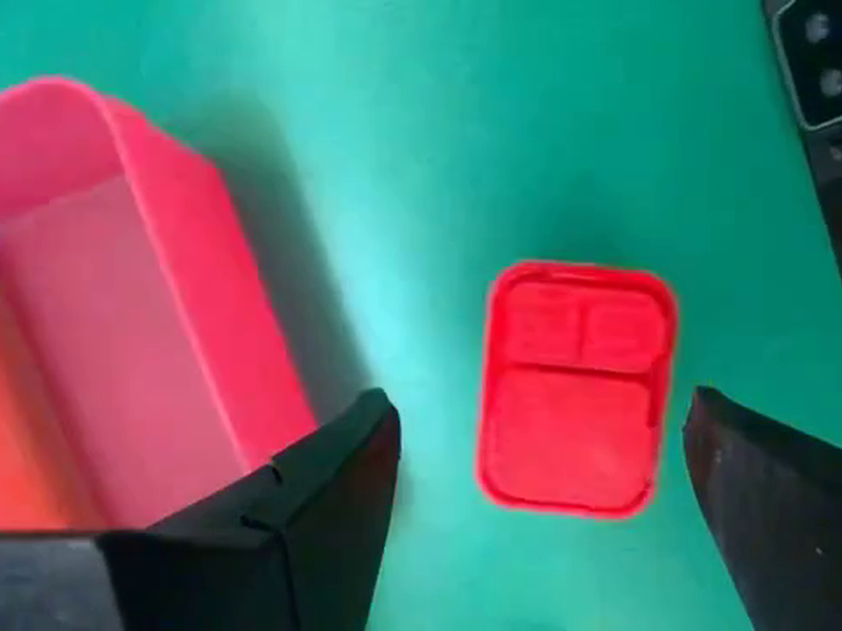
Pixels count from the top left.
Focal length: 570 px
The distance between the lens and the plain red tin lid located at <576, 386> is 145 mm.
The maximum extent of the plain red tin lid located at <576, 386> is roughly 68 mm.
